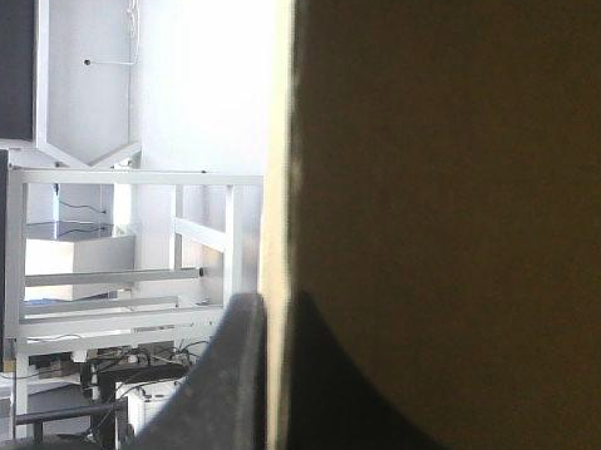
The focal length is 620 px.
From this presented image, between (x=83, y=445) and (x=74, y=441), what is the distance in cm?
5.6

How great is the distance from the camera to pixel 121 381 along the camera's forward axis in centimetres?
243.9

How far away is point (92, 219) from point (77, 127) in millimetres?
725

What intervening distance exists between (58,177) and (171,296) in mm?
1300

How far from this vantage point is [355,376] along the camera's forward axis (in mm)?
88

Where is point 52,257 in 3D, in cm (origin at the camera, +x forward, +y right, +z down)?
(375.9, -151.7, 20.0)

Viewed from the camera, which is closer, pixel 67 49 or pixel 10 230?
pixel 10 230

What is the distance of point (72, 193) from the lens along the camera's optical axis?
4.63 metres

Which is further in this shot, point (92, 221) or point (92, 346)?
point (92, 221)

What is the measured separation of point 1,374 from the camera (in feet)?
7.39

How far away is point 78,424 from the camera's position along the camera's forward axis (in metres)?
2.42

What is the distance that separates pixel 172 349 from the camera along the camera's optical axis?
2.81 m

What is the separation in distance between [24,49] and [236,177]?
277.6 cm

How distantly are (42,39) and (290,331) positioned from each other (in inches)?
187.21

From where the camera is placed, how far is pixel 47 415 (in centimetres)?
222.2

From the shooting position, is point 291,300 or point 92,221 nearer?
point 291,300

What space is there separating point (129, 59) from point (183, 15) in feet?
3.81

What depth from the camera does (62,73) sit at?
4.36 m

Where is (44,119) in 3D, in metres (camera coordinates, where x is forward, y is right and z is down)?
(4.338, -1.837, -0.756)

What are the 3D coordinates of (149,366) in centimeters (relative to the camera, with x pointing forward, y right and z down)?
(261.2, -62.6, 58.7)

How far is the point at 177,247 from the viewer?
3.42 metres

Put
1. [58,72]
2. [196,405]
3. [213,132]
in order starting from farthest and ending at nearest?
1. [58,72]
2. [213,132]
3. [196,405]

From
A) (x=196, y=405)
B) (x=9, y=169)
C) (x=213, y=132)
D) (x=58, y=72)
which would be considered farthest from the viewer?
(x=58, y=72)
